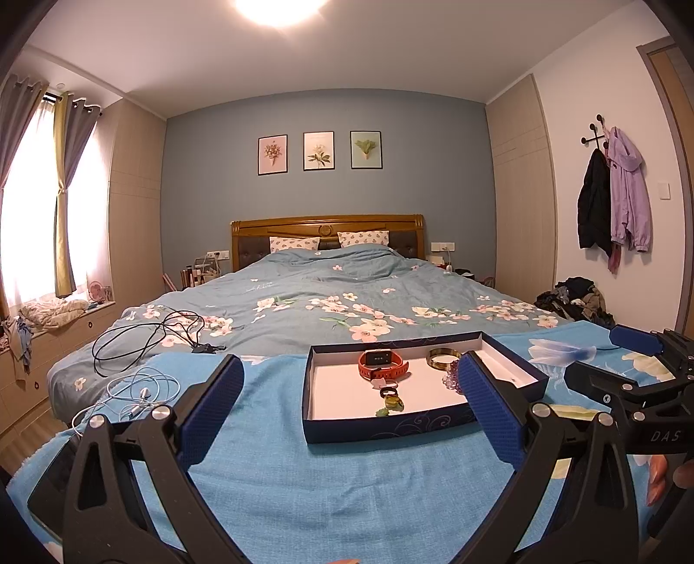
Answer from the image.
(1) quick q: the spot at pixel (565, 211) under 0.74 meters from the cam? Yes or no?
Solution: No.
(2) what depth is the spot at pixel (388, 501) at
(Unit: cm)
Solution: 15.6 centimeters.
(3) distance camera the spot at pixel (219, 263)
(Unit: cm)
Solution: 244.2 centimeters.
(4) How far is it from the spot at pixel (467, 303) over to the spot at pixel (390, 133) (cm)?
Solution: 198.1 centimeters.
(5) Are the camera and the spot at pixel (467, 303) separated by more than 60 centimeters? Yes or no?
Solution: Yes.
